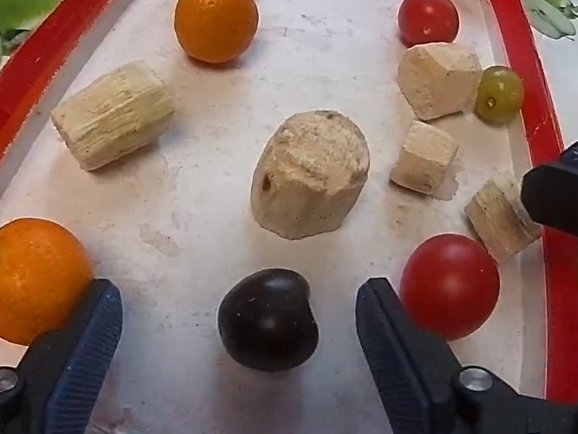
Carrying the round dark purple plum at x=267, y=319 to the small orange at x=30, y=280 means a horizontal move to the left in the frame.
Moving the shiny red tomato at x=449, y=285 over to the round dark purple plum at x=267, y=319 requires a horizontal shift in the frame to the left.
